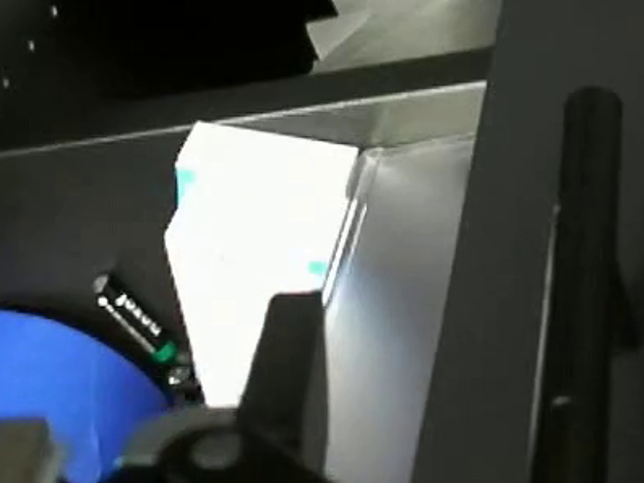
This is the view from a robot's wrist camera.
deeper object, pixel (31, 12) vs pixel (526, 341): Pixel (31, 12).
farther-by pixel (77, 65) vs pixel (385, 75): 0.307 m.
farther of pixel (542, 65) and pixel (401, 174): Pixel (401, 174).
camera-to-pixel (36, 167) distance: 0.438 m.
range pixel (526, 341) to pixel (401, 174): 0.141 m.
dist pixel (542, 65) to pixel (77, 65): 0.426 m.
